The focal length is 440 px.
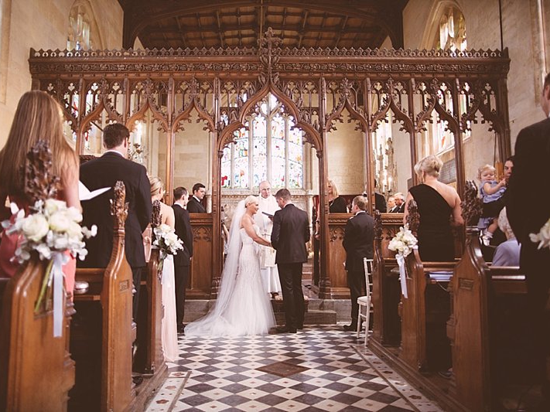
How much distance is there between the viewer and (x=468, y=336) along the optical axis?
2.82 meters

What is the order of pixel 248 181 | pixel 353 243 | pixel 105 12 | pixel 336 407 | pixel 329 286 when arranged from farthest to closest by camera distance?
pixel 248 181, pixel 105 12, pixel 329 286, pixel 353 243, pixel 336 407

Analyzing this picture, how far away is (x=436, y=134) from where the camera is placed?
11.7 metres

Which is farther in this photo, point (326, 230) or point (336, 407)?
point (326, 230)

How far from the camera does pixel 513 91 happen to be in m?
7.88

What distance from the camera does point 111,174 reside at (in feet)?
10.2

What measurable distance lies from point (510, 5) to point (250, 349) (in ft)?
24.1

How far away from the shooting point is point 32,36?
301 inches

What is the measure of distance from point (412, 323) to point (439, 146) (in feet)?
28.0

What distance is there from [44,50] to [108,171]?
631 cm

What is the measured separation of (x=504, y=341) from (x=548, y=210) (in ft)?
3.81

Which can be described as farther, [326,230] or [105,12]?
[105,12]

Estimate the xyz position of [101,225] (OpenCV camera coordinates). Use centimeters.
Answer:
(-120, 13, 302)

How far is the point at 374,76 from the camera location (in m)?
8.11

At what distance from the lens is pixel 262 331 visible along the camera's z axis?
19.8ft

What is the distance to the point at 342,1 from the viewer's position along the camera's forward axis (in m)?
12.6

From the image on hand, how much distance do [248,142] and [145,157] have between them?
474cm

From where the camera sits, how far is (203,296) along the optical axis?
23.7 ft

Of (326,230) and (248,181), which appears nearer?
(326,230)

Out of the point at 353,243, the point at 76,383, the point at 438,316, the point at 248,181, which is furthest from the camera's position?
the point at 248,181

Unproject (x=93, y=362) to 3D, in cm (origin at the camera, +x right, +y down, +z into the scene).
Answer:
(-111, 96, 267)

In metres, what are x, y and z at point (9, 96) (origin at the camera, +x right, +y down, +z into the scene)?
(-4.25, -1.76, 6.95)

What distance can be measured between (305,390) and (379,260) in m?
1.81
